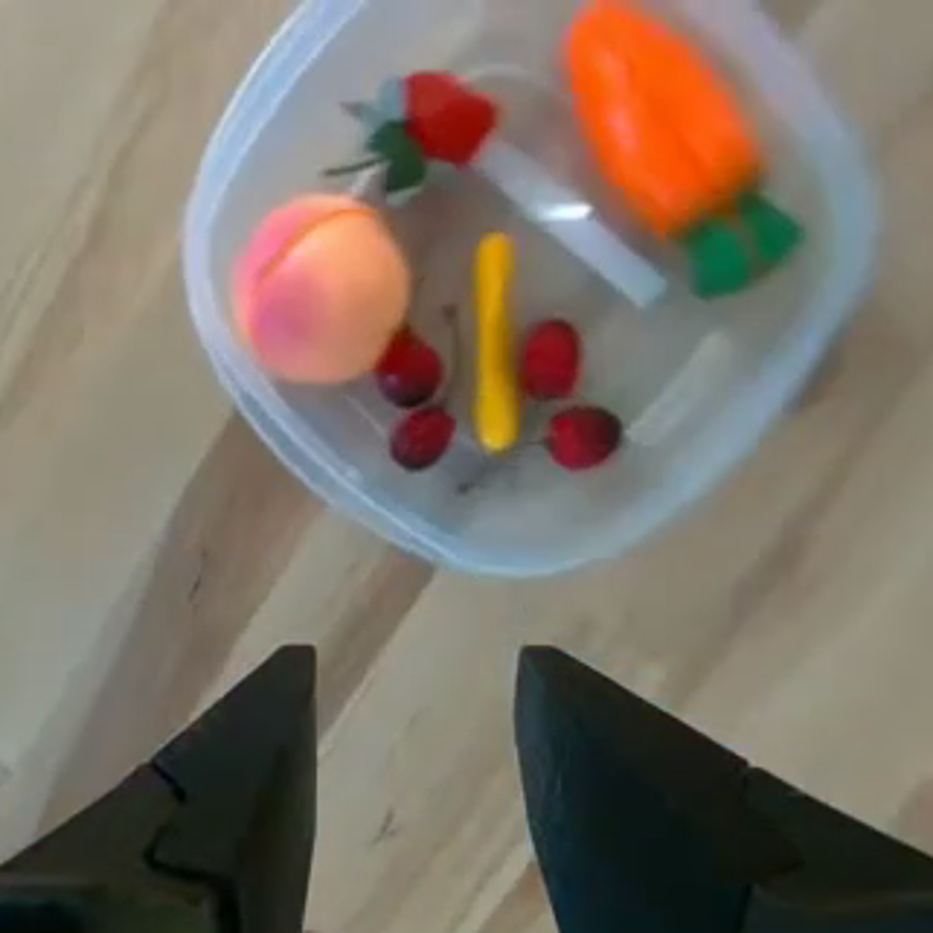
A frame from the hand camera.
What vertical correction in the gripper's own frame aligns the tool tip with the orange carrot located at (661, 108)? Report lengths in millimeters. Up: 77 mm.
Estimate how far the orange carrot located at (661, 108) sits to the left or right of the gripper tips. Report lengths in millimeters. Right: 74 mm.
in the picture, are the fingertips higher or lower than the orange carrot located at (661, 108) Lower.
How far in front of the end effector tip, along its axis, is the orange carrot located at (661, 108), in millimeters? 182 mm.
